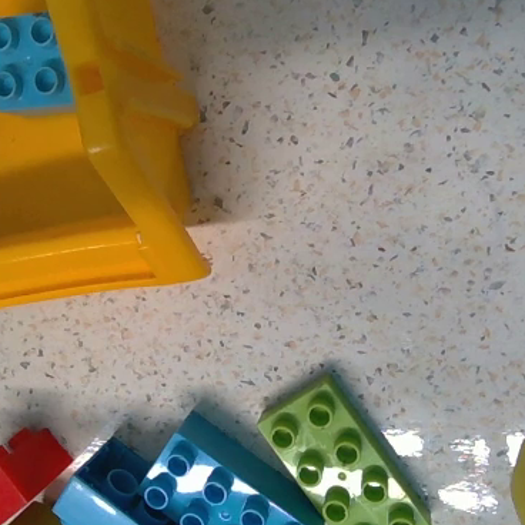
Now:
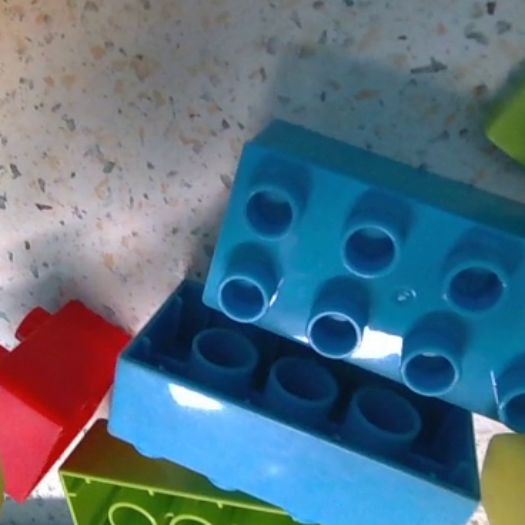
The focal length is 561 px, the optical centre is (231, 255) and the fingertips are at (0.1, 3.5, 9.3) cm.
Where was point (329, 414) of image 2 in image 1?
out of view
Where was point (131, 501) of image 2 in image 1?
out of view
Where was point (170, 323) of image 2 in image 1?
[99, 461]
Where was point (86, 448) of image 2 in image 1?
[26, 516]
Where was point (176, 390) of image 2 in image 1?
[95, 497]
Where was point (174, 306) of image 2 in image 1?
[104, 452]
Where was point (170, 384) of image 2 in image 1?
[93, 494]
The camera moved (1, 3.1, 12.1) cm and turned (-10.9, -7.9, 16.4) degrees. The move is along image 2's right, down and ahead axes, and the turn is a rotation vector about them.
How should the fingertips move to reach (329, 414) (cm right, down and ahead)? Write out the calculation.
Same point in image 1: out of view, so can't triangulate
Depth by eye ≈ 10.2 cm
Right of the camera = (x − centre x) × depth ÷ focal length = (329 − 231) × 10.2 ÷ 561 = 1.8 cm
Down from the camera = (y − centre y) × depth ÷ focal length = (414 − 255) × 10.2 ÷ 561 = 2.9 cm
Offset = (right, down, depth) − fingertips = (1.8, 2.9, 10.2) − (0.1, 3.5, 9.3) = (1.7, -0.6, 0.9) cm
Between the fingers? maybe
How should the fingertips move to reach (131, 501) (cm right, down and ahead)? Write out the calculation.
Same point in image 1: out of view, so can't triangulate
Depth by eye ≈ 12.9 cm
Right of the camera = (x − centre x) × depth ÷ focal length = (131 − 231) × 12.9 ÷ 561 = -2.3 cm
Down from the camera = (y − centre y) × depth ÷ focal length = (501 − 255) × 12.9 ÷ 561 = 5.7 cm
Offset = (right, down, depth) − fingertips = (-2.3, 5.7, 12.9) − (0.1, 3.5, 9.3) = (-2.4, 2.2, 3.6) cm
Between the fingers? no
